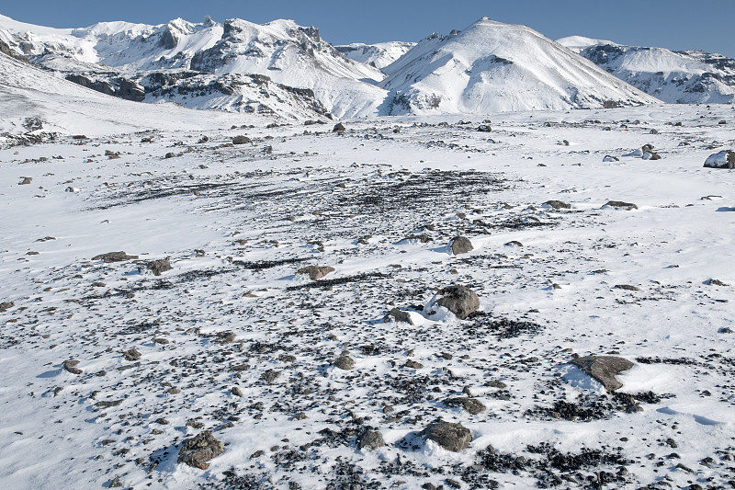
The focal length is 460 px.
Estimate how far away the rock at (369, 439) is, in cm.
352.7
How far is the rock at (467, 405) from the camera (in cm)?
393.8
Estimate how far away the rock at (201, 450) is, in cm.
348.4
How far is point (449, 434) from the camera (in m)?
3.482
